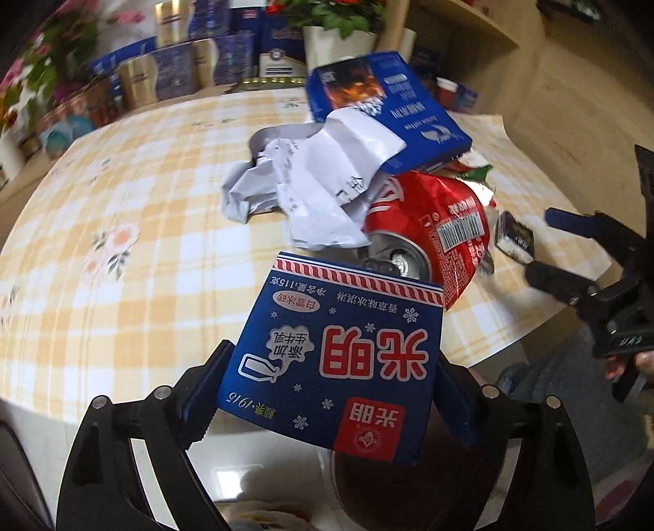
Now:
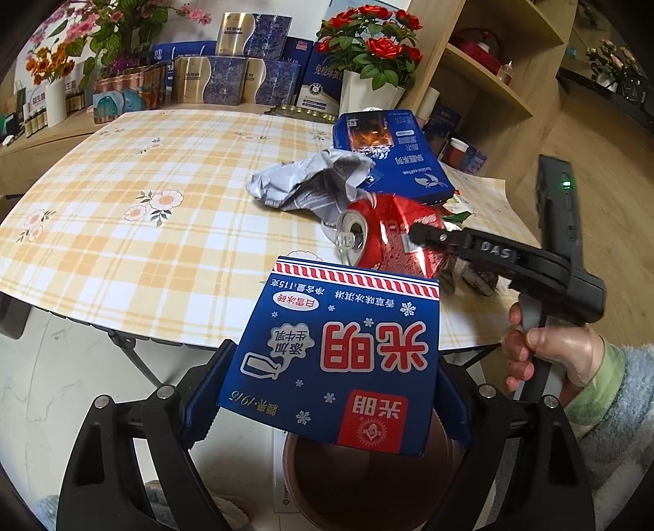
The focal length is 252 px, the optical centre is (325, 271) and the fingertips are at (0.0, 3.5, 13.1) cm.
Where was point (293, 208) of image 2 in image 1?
[279, 204]
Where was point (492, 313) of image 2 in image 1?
[534, 284]
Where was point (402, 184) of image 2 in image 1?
[409, 143]
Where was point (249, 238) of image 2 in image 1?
[229, 265]
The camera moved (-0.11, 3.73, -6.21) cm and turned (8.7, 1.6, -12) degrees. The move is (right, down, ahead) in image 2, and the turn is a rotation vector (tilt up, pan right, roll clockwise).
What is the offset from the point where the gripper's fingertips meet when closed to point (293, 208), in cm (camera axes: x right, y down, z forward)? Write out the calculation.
In image 1: (279, 204)
Lens distortion: small
Corrected for the turn = (279, 204) rotated by (-8.7, -1.6, 12) degrees = (284, 235)
Disparity in y = 235 − 208 = 27 px
Pixels from centre = 235 − 271 = -36 px
Depth = (focal length × move down − pixels from centre × move ahead) / disparity = (252 × 3.73 − (-36) × (-6.21)) / 27 = (939.96 − 223.56) / 27 = 716.4 / 27 = 26.5 cm
Right of the camera ≈ -3.4 cm
Down from the camera ≈ -6.8 cm
From the fingertips = (right, down, depth) − fingertips = (-3.4, -6.8, 26.5) − (0.0, 3.5, 13.1) = (-3.4, -10.3, 13.4) cm
Between the fingers? no
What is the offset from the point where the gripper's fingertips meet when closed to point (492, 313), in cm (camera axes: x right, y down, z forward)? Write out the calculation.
In image 1: (534, 284)
Lens distortion: too large to triangulate
Estimated depth ≈ 26.2 cm
Right of the camera ≈ 21.0 cm
Down from the camera ≈ 5.2 cm
From the fingertips = (right, down, depth) − fingertips = (21.0, 5.2, 26.2) − (0.0, 3.5, 13.1) = (21.0, 1.7, 13.1) cm
Between the fingers? no
